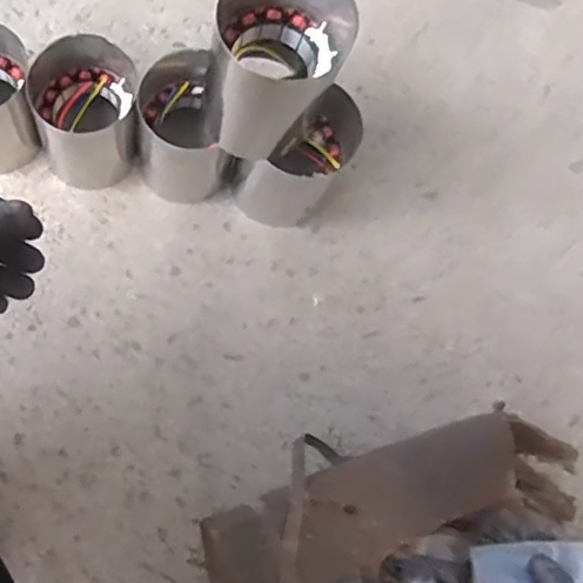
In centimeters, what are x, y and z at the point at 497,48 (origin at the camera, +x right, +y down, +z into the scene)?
(26.2, -32.6, 102.7)

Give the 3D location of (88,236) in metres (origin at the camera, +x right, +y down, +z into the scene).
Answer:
(-0.257, -0.069, 0.855)

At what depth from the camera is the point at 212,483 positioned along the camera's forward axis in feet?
2.66

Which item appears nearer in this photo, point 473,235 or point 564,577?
point 564,577

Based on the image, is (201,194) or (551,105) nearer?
(201,194)

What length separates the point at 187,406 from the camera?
82.1 cm

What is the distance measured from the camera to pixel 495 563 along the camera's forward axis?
0.70 meters

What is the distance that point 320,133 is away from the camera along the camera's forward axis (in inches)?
32.73

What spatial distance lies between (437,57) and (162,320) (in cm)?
51.8

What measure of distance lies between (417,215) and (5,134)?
1.699 ft

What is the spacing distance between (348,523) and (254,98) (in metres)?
0.40

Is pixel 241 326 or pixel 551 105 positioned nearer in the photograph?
pixel 241 326

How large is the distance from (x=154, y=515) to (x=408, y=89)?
0.63 meters

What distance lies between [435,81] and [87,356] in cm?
58.4

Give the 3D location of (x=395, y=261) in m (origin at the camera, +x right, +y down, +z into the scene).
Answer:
(0.116, -0.037, 0.910)

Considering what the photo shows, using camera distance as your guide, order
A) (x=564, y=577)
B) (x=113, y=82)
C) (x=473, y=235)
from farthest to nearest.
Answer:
(x=473, y=235) > (x=113, y=82) > (x=564, y=577)

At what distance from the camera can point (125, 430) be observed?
80.0cm

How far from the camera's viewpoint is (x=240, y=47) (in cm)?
70.1

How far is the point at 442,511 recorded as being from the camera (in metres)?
0.71

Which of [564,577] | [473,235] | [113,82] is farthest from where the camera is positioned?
[473,235]

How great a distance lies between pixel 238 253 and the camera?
2.887 ft

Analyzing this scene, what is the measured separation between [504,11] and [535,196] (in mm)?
273

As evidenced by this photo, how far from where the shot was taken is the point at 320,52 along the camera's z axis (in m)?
0.68
